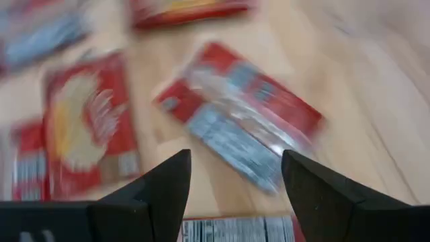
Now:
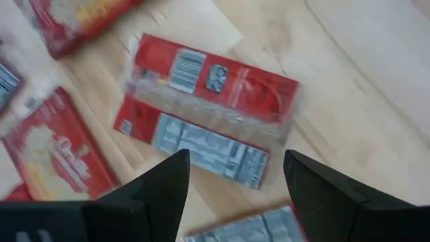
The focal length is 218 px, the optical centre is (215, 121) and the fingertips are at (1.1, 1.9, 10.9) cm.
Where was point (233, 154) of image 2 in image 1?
[256, 155]
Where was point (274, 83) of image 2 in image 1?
[305, 110]
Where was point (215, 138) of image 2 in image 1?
[245, 137]
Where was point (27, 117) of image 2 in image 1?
[78, 65]
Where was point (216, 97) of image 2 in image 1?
[257, 104]
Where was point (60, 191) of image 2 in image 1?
[77, 138]
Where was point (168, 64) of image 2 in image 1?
[227, 67]
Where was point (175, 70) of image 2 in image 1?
[230, 73]
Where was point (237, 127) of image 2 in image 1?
[267, 134]
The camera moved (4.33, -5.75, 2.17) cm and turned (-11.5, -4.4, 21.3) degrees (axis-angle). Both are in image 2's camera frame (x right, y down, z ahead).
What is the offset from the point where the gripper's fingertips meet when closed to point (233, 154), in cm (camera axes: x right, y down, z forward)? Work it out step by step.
Match in image 1: (256, 155)
Lens distortion: small
Corrected for the turn = (256, 155) rotated by (11.5, 4.4, -21.3) degrees = (275, 92)
Disparity in y = 92 - 154 = -62 px
Pixels from centre = 92 - 121 = -29 px
Depth = (focal length * move down - pixels from centre * move ahead) / disparity = (218 * (-5.75) - (-29) * 2.17) / (-62) = (-1253.5 - (-62.93)) / (-62) = -1190.57 / (-62) = 19.2 cm
Right of the camera = (x - centre x) * depth / focal length = (233 - 215) * 19.2 / 218 = 1.6 cm
Down from the camera = (y - centre y) * depth / focal length = (154 - 121) * 19.2 / 218 = 2.9 cm
Offset = (right, down, depth) - fingertips = (1.6, 2.9, 19.2) - (1.1, 1.9, 10.9) = (0.5, 1.0, 8.3) cm
Between the fingers? no
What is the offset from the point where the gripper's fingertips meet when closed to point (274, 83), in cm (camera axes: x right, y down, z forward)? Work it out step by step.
Match in image 1: (305, 110)
Lens distortion: small
Corrected for the turn = (305, 110) rotated by (11.5, 4.4, -21.3) degrees = (310, 26)
Disparity in y = 26 - 83 = -57 px
Pixels from centre = 26 - 121 = -95 px
Depth = (focal length * move down - pixels from centre * move ahead) / disparity = (218 * (-5.75) - (-95) * 2.17) / (-57) = (-1253.5 - (-206.15)) / (-57) = -1047.35 / (-57) = 18.4 cm
Right of the camera = (x - centre x) * depth / focal length = (274 - 215) * 18.4 / 218 = 5.0 cm
Down from the camera = (y - centre y) * depth / focal length = (83 - 121) * 18.4 / 218 = -3.2 cm
Offset = (right, down, depth) - fingertips = (5.0, -3.2, 18.4) - (1.1, 1.9, 10.9) = (3.9, -5.1, 7.5) cm
Between the fingers? no
